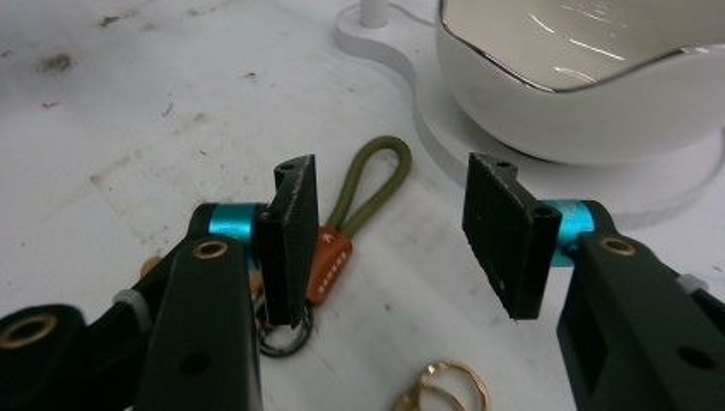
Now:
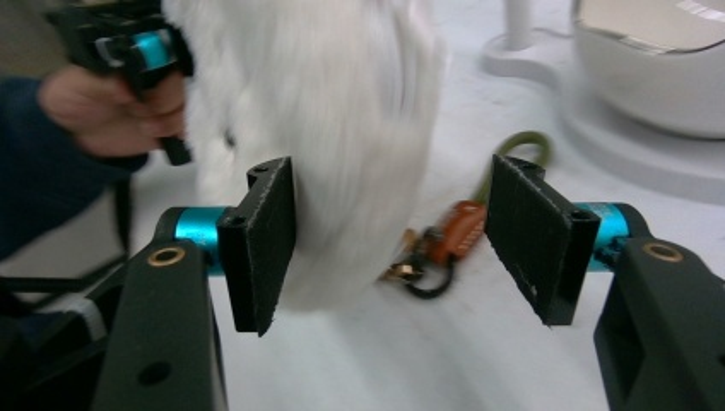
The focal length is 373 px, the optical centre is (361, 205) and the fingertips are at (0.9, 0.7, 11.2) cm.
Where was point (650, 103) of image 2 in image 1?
[500, 120]
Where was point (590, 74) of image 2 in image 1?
[448, 76]
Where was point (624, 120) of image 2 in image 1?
[474, 128]
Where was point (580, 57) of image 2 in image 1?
[438, 53]
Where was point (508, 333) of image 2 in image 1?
[374, 393]
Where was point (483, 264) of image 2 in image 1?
[344, 305]
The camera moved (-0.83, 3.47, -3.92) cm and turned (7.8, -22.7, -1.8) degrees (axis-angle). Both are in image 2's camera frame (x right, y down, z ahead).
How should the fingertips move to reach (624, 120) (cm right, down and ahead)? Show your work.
In image 1: (474, 128)
Lens distortion: small
With the camera's turn undone = (474, 128) rotated by (-7.8, 22.7, 1.8) degrees = (667, 176)
Disparity in y = 176 − 120 = 56 px
Pixels from centre = 176 − 205 = -29 px
Depth = (focal length × move down − pixels from centre × move ahead) / disparity = (373 × 3.47 − (-29) × (-3.92)) / 56 = (1294.31 − 113.68) / 56 = 1180.63 / 56 = 21.1 cm
Right of the camera = (x − centre x) × depth / focal length = (624 − 361) × 21.1 / 373 = 14.9 cm
Down from the camera = (y − centre y) × depth / focal length = (120 − 205) × 21.1 / 373 = -4.8 cm
From the fingertips = (right, down, depth) − fingertips = (14.9, -4.8, 21.1) − (0.9, 0.7, 11.2) = (14.0, -5.5, 9.9) cm
Between the fingers? no
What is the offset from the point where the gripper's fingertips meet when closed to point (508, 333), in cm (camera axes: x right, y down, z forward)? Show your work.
In image 1: (374, 393)
Lens distortion: small
With the camera's turn undone = (374, 393) rotated by (-7.8, 22.7, 1.8) degrees = (533, 489)
Disparity in y = 489 − 333 = 156 px
Pixels from centre = 489 − 205 = 284 px
Depth = (focal length × move down − pixels from centre × move ahead) / disparity = (373 × 3.47 − 284 × (-3.92)) / 156 = (1294.31 − (-1113.28)) / 156 = 2407.59 / 156 = 15.4 cm
Right of the camera = (x − centre x) × depth / focal length = (508 − 361) × 15.4 / 373 = 6.1 cm
Down from the camera = (y − centre y) × depth / focal length = (333 − 205) × 15.4 / 373 = 5.3 cm
From the fingertips = (right, down, depth) − fingertips = (6.1, 5.3, 15.4) − (0.9, 0.7, 11.2) = (5.2, 4.6, 4.2) cm
Between the fingers? no
